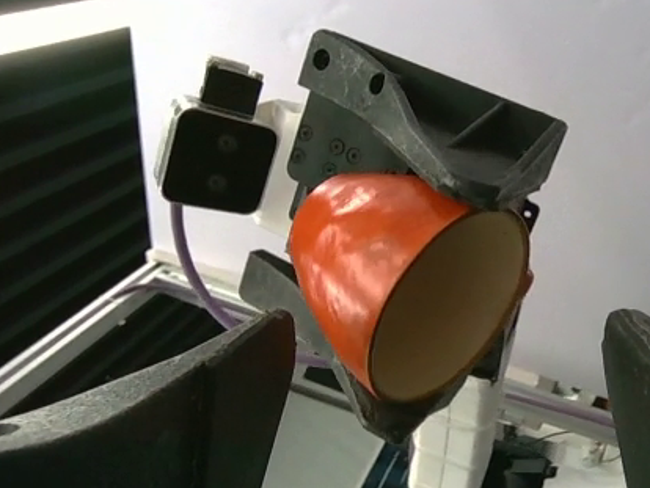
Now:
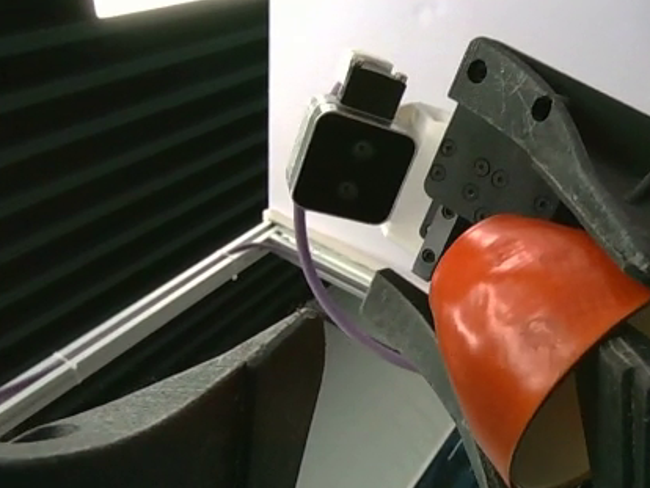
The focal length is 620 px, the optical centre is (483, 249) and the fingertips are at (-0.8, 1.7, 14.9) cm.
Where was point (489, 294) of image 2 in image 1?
[335, 232]
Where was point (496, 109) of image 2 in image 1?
[341, 90]
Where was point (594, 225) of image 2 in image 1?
[418, 163]
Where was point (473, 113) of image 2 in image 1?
[322, 97]
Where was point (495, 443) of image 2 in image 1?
[353, 355]
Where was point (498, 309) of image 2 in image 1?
[343, 241]
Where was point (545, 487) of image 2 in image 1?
[412, 395]
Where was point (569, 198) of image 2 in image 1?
[399, 149]
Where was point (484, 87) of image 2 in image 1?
[328, 72]
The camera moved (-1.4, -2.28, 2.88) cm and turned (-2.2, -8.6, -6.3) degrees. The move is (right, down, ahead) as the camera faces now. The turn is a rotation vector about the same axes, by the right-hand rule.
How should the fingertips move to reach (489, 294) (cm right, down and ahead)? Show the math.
Match in image 1: (335, 232)
Lens distortion: small
Without the rotation = (335, 232) rotated by (2.2, 8.6, 6.3) degrees = (434, 198)
Parallax in y = 198 - 294 = -96 px
Pixels from centre = 198 - 249 = -51 px
Depth = (focal length * move down - pixels from centre * move ahead) / parallax = (620 * (-2.28) - (-51) * 2.88) / (-96) = (-1413.6 - (-146.88)) / (-96) = -1266.72 / (-96) = 13.2 cm
Right of the camera = (x - centre x) * depth / focal length = (489 - 483) * 13.2 / 620 = 0.1 cm
Down from the camera = (y - centre y) * depth / focal length = (294 - 249) * 13.2 / 620 = 1.0 cm
From the fingertips = (right, down, depth) - fingertips = (0.1, 1.0, 13.2) - (-0.8, 1.7, 14.9) = (0.9, -0.7, -1.7) cm
Would the fingertips close on that exact spot? no
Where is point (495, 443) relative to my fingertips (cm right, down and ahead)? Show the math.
Match in image 1: (353, 355)
Lens distortion: small
Without the rotation = (353, 355) rotated by (2.2, 8.6, 6.3) degrees = (439, 319)
Parallax in y = 319 - 443 = -124 px
Pixels from centre = 319 - 249 = 70 px
Depth = (focal length * move down - pixels from centre * move ahead) / parallax = (620 * (-2.28) - 70 * 2.88) / (-124) = (-1413.6 - 201.6) / (-124) = -1615.2 / (-124) = 13.0 cm
Right of the camera = (x - centre x) * depth / focal length = (495 - 483) * 13.0 / 620 = 0.3 cm
Down from the camera = (y - centre y) * depth / focal length = (443 - 249) * 13.0 / 620 = 4.1 cm
From the fingertips = (right, down, depth) - fingertips = (0.3, 4.1, 13.0) - (-0.8, 1.7, 14.9) = (1.1, 2.4, -1.9) cm
Would the fingertips close on that exact spot? maybe
